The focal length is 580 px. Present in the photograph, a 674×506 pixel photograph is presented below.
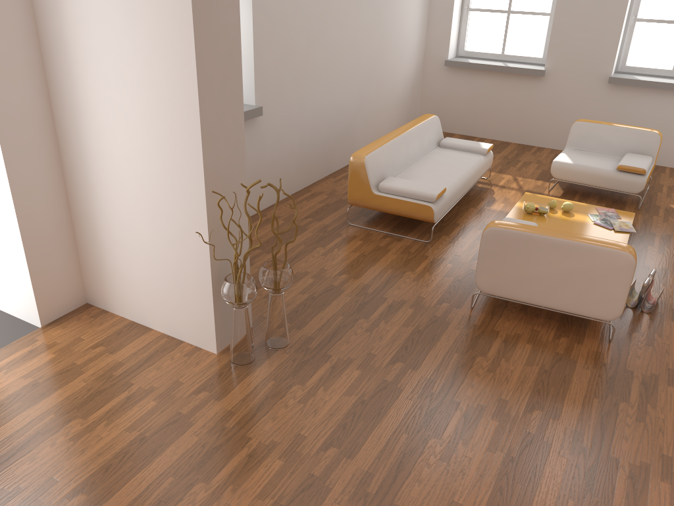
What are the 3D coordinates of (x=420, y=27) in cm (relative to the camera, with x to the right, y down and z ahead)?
(113, -304, 787)

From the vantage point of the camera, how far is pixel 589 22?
23.3ft

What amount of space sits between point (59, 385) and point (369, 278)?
2.20m

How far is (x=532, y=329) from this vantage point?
3829 mm

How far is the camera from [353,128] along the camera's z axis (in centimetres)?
684

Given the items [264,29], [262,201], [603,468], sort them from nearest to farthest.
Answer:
1. [603,468]
2. [264,29]
3. [262,201]

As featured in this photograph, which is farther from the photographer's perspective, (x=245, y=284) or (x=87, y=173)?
(x=87, y=173)

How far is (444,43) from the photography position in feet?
26.3

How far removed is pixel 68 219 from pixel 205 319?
1.13m

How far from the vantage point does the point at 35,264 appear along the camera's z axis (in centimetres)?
354

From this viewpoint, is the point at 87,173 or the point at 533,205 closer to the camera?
the point at 87,173

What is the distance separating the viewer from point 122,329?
3684 mm

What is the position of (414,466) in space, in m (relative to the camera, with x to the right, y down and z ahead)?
(0.37, 1.00, 2.74)

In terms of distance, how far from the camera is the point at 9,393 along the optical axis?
10.2ft

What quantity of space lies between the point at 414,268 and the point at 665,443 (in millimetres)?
2111

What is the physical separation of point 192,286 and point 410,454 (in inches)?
59.8

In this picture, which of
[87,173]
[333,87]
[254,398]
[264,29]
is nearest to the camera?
[254,398]

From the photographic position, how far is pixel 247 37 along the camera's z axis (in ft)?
15.9

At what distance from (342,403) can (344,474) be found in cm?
48

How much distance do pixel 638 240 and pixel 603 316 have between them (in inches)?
75.9

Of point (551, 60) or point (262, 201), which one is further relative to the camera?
point (551, 60)

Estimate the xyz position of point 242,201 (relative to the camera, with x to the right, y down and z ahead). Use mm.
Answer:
(-541, -292, 3342)

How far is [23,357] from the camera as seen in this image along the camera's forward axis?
3.40 meters
